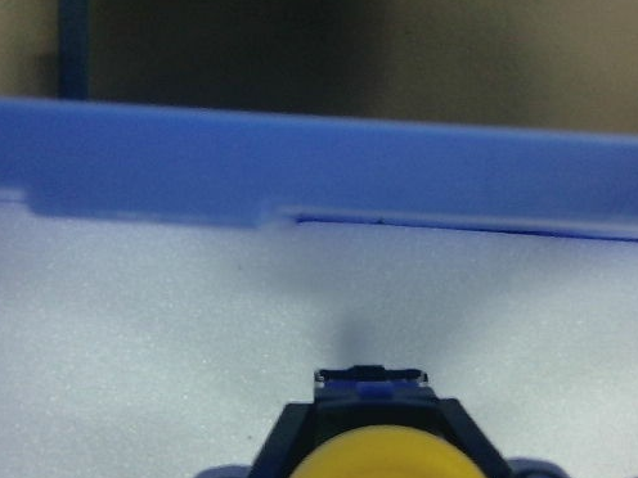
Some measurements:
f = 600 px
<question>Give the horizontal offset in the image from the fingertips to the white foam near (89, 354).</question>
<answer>Left: 0.088 metres.</answer>
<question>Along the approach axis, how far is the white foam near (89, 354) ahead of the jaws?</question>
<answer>0.031 metres.</answer>
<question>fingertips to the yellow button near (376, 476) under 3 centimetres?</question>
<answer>No.</answer>
